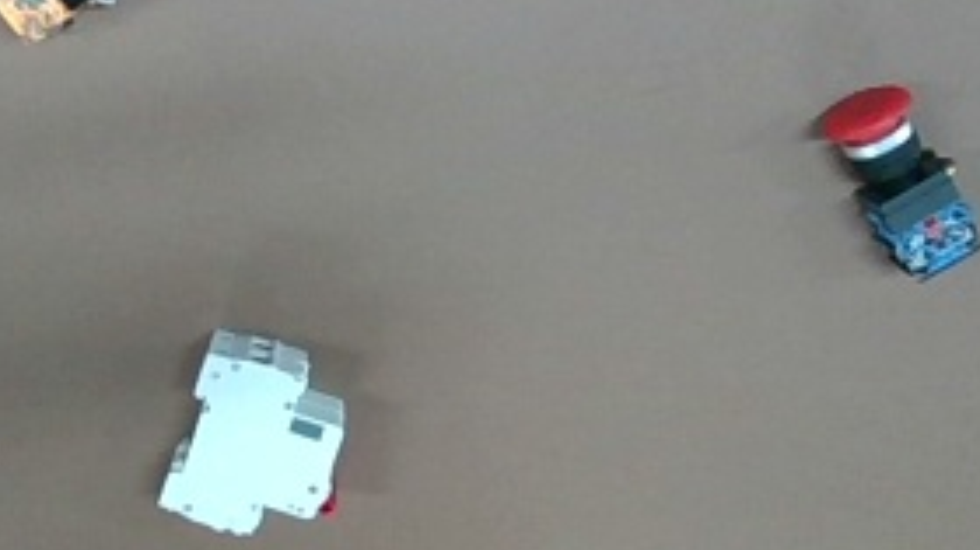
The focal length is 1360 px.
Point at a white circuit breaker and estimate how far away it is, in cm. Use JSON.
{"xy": [260, 453], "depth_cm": 57.4}
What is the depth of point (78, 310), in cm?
60.1
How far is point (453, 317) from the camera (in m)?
0.600
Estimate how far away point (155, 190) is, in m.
0.590
